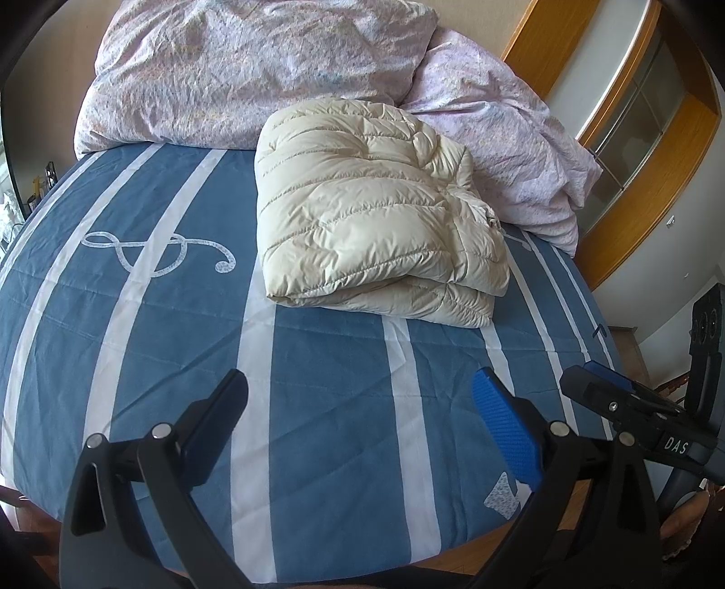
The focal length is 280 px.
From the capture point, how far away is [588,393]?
0.361ft

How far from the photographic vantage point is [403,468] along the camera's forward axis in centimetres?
19.9

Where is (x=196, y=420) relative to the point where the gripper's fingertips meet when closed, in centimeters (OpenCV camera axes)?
(-4.8, 0.2, -6.4)

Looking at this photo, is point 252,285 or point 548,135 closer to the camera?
point 252,285

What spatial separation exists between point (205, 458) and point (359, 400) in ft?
0.566

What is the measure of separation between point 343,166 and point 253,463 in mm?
273

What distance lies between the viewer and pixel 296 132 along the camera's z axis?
0.283 metres

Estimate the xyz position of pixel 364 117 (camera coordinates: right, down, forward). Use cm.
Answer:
(0.4, -23.1, 31.2)

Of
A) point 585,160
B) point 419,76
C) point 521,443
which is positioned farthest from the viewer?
point 585,160

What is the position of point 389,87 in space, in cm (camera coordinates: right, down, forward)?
(4.9, -36.3, 38.9)

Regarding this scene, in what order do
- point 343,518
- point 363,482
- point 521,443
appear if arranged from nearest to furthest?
point 521,443 < point 343,518 < point 363,482

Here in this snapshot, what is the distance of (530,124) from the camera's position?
0.421 m

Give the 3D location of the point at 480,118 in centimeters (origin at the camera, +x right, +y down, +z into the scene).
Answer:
(21.3, -31.7, 39.6)

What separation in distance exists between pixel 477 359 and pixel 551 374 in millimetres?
141

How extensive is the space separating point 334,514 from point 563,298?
52.7 cm

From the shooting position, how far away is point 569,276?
0.527 metres

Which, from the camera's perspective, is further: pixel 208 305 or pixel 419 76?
pixel 419 76

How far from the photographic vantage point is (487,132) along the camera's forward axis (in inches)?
16.27

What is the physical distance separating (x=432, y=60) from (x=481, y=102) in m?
0.119

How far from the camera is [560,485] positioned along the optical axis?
0.042 metres

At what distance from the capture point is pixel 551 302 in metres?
0.417

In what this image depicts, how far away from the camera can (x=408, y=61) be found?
0.357 m

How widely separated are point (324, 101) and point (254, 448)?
1.311ft

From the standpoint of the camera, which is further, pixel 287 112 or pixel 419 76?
pixel 419 76

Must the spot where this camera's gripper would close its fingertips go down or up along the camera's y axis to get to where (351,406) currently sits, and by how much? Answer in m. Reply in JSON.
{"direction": "down", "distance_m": 0.057}

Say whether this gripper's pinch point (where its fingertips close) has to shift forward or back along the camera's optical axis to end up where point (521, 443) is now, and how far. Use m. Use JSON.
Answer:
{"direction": "back", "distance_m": 0.065}

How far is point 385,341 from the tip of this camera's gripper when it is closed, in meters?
0.140
